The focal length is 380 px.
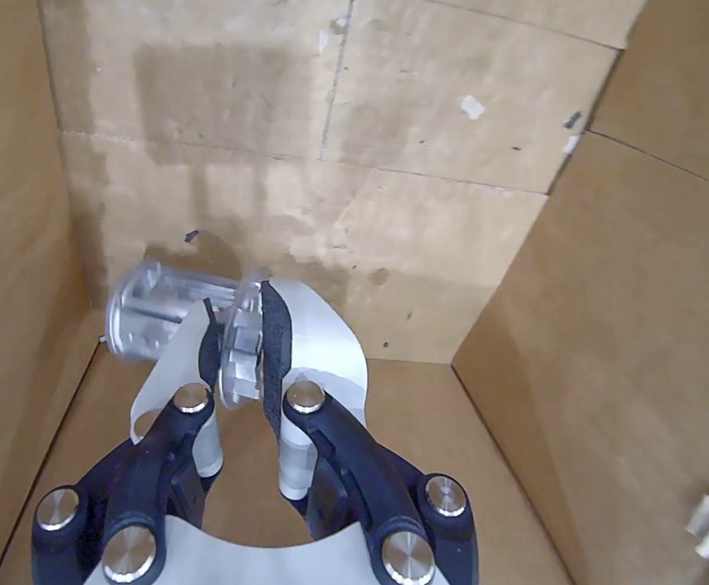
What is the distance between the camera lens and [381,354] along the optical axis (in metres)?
0.245

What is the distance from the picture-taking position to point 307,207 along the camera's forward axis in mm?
177

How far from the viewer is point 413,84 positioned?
156 mm

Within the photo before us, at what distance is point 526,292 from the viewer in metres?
0.208

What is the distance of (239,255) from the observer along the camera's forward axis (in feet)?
0.604

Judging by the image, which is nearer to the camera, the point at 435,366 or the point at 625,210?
the point at 625,210

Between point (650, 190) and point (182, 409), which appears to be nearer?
point (182, 409)

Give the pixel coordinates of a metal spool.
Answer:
(150, 319)

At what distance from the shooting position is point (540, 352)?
191 mm

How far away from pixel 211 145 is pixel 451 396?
189 millimetres

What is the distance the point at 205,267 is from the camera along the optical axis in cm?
18.4

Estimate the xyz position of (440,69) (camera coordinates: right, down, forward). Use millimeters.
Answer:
(33, -87, 155)

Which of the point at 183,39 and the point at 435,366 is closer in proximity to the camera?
the point at 183,39

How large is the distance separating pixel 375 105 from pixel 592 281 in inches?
4.49

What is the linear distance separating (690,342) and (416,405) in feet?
0.423

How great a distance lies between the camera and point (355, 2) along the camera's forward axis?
135 mm

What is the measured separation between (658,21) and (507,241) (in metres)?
0.104

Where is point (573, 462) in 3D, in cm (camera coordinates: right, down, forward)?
(8.7, 6.9, 16.4)
